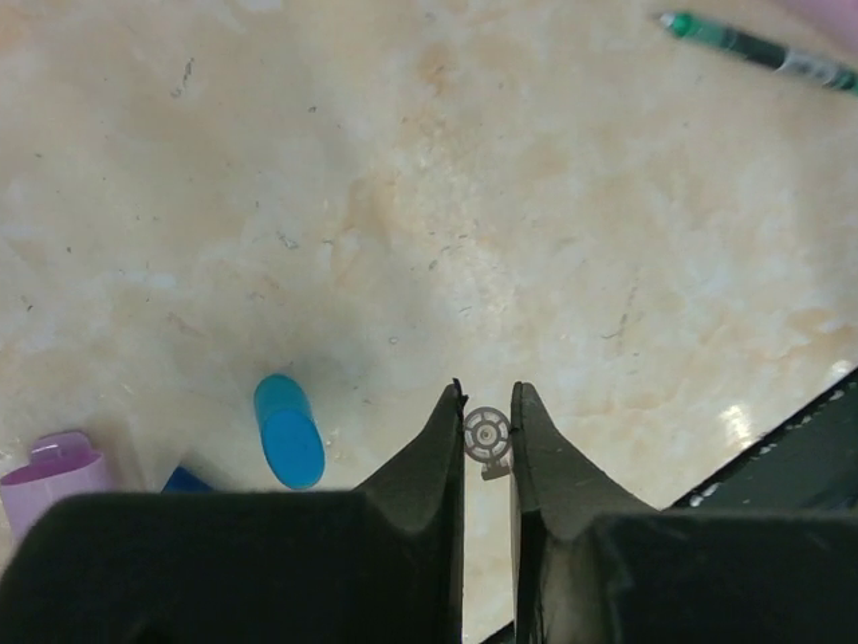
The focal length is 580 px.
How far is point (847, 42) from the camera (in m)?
0.248
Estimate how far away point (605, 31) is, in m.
0.207
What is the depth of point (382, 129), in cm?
18.2
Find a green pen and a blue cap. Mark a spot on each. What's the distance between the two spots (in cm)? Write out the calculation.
Green pen: pixel (790, 61), depth ≈ 23.4 cm
Blue cap: pixel (288, 432), depth ≈ 15.9 cm
Gap in the image plane ≈ 22.4 cm
Depth gap = 23.4 − 15.9 = 7.5 cm
Total distance = √(gap in the image plane² + depth gap²) = √(22.4² + 7.5²) = 23.6 cm
